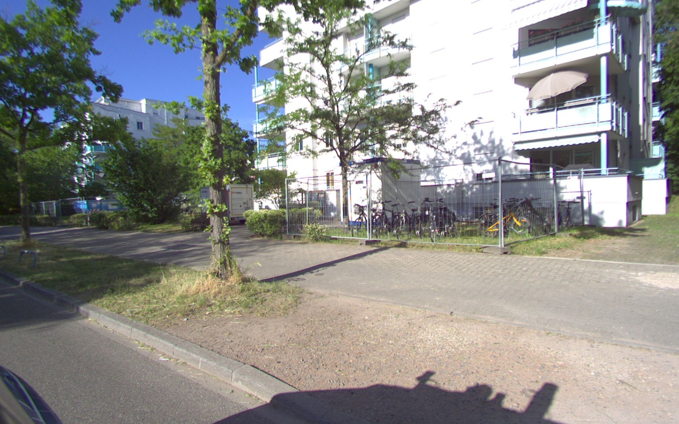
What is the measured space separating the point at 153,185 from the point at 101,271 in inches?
526

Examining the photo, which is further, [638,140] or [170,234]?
[638,140]

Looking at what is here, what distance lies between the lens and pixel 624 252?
24.8 ft

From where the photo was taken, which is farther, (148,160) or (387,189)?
(148,160)

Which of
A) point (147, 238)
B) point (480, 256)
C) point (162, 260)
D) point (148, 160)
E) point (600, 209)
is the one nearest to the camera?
point (480, 256)

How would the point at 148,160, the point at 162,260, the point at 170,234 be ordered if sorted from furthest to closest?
the point at 148,160 → the point at 170,234 → the point at 162,260

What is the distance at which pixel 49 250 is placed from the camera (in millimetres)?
12477

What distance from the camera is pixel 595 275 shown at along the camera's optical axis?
580 centimetres

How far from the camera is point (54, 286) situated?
22.8 feet

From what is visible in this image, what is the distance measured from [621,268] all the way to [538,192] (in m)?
9.85

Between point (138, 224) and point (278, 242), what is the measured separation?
14.0 meters

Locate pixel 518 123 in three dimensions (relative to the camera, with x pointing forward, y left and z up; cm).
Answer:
(1618, -756, 365)

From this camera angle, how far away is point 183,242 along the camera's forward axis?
1318 centimetres

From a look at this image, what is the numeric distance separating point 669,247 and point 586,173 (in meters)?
6.76

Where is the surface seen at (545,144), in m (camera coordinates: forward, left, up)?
(15.69, -8.42, 2.68)

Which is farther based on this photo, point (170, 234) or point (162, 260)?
point (170, 234)

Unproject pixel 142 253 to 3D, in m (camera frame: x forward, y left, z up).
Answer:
(11.03, 5.91, -1.22)

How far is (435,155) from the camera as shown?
65.6ft

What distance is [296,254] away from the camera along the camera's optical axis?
365 inches

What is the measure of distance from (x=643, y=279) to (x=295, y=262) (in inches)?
238

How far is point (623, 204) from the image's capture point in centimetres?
1349

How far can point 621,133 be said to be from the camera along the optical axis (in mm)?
15569

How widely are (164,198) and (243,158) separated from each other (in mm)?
20529
